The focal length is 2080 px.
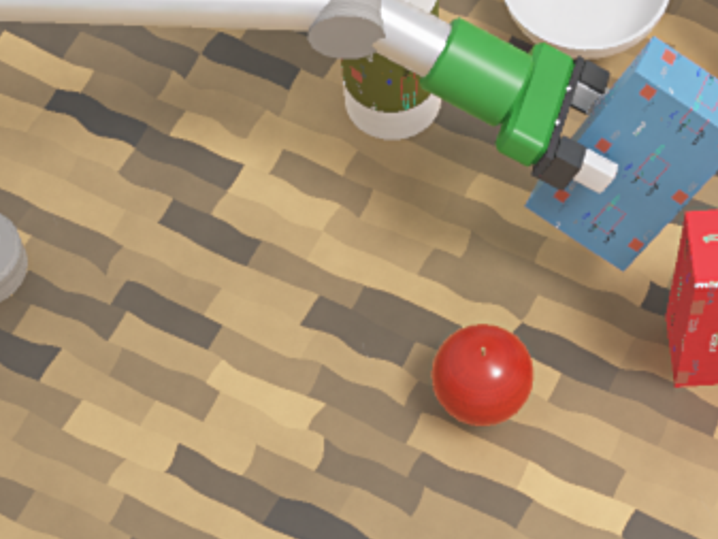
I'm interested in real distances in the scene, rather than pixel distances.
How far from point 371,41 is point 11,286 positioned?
0.36 metres

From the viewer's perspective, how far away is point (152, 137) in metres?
1.64

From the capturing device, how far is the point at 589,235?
4.882ft

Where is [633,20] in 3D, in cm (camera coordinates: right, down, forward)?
(22.1, -20.1, 166.2)

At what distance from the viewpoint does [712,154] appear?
1.39 metres

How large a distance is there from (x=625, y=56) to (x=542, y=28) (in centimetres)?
7.0

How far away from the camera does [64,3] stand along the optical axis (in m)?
1.32

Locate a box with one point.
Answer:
(650, 152)

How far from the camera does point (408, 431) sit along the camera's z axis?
1517mm

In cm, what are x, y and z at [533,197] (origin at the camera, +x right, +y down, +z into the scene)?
(12.5, -5.2, 148.5)

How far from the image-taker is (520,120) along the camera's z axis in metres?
1.40

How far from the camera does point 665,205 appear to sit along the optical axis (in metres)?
1.44

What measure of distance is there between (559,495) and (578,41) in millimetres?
388

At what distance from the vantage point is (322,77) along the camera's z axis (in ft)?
5.45
